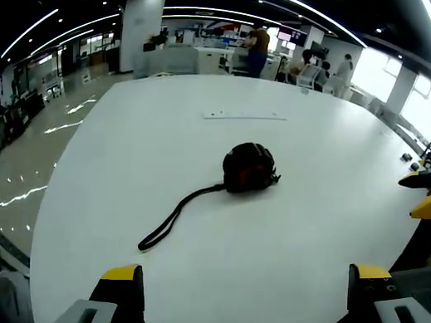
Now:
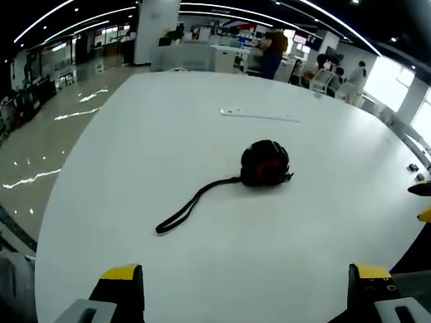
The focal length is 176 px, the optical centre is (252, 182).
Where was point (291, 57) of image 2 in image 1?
[277, 55]
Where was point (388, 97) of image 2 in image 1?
[376, 88]
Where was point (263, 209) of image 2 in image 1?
[250, 216]
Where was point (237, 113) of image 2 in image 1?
[220, 115]
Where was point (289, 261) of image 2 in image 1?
[280, 269]
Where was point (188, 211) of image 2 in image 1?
[170, 225]
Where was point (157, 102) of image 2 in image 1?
[139, 110]
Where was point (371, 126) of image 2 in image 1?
[361, 118]
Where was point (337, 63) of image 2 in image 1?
[323, 57]
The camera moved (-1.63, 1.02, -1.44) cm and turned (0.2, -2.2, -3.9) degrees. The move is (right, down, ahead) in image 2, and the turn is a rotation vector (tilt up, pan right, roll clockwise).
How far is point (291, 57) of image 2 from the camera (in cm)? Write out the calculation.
Match in image 1: (277, 55)
Lens distortion: too large to triangulate
Depth ≈ 301.4 cm
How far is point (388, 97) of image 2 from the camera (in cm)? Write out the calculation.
Match in image 1: (376, 88)
Lens distortion: too large to triangulate
Depth ≈ 359.1 cm
